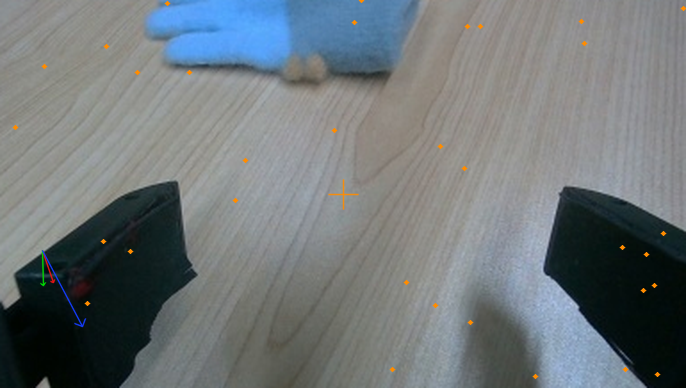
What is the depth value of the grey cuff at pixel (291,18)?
Roughly 166 millimeters from the viewpoint.
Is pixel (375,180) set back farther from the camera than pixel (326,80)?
no
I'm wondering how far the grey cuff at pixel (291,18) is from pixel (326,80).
My estimate is 33 millimeters.
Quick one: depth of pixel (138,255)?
Maybe 73 millimeters.
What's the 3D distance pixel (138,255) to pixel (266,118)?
~90 millimeters
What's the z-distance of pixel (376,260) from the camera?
Around 119 millimeters.
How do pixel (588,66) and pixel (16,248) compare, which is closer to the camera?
Pixel (16,248) is closer to the camera.
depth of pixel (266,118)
Around 153 millimeters.
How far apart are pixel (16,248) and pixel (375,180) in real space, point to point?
It's about 123 millimeters.
